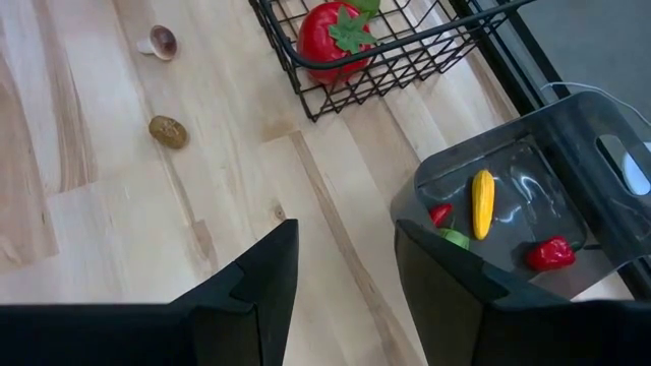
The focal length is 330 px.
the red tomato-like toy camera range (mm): 276
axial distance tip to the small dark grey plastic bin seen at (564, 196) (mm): 207
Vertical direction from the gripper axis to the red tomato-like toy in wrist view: up
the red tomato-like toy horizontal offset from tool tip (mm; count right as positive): -7
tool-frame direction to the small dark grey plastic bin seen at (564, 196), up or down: down
